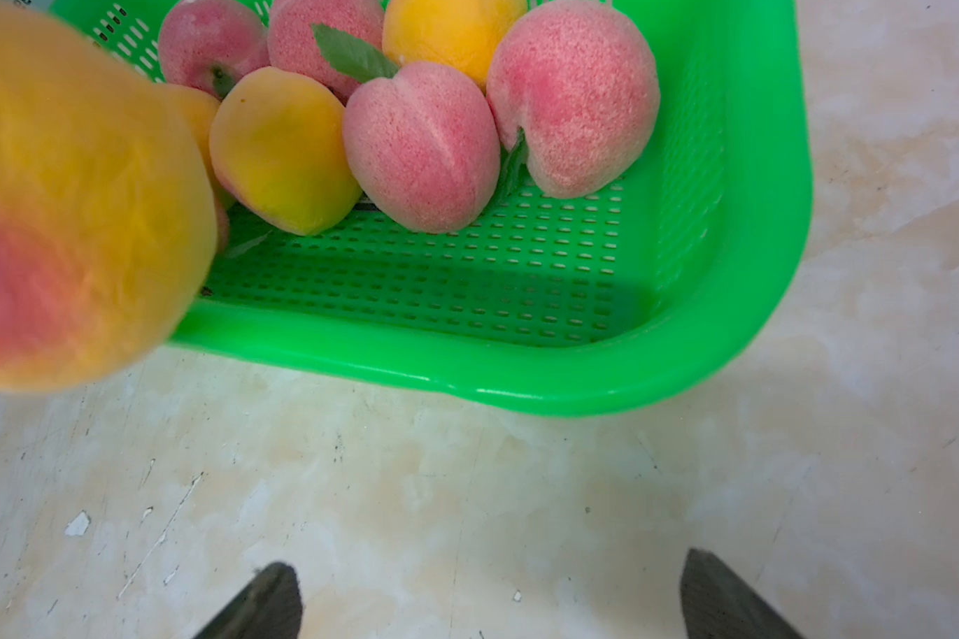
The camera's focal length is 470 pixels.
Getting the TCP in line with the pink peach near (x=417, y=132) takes 0.033 meters left and 0.065 meters up.
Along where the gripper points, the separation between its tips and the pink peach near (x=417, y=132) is 0.152 meters.
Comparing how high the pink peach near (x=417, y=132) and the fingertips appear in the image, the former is higher.
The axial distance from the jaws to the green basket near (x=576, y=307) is 0.141 meters.
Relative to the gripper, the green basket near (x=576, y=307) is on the right.
